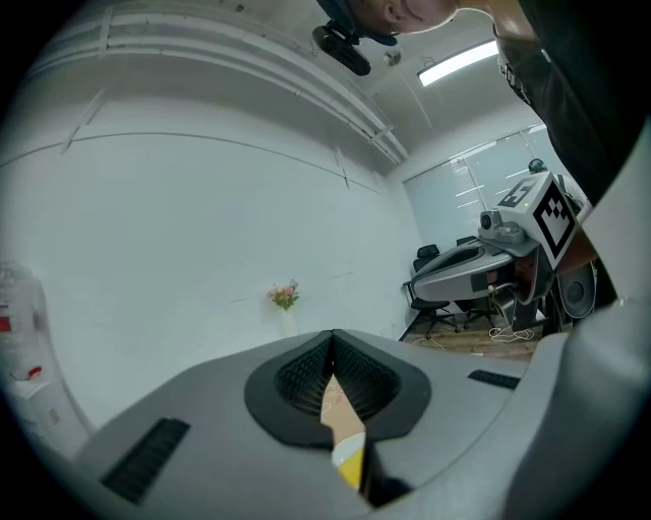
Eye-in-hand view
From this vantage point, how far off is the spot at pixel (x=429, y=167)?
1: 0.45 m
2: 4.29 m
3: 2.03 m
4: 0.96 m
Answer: 3: 2.03 m
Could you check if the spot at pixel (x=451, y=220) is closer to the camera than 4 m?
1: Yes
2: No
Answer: 1: Yes
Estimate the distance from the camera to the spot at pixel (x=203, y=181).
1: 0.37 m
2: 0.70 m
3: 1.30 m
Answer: 2: 0.70 m
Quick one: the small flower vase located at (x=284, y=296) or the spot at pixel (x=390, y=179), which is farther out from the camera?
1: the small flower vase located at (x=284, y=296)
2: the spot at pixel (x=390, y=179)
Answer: 2: the spot at pixel (x=390, y=179)
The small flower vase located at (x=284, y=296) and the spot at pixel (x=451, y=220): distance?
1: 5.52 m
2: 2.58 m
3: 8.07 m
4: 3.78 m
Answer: 2: 2.58 m
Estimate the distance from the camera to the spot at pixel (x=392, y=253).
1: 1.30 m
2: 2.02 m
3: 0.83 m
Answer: 2: 2.02 m
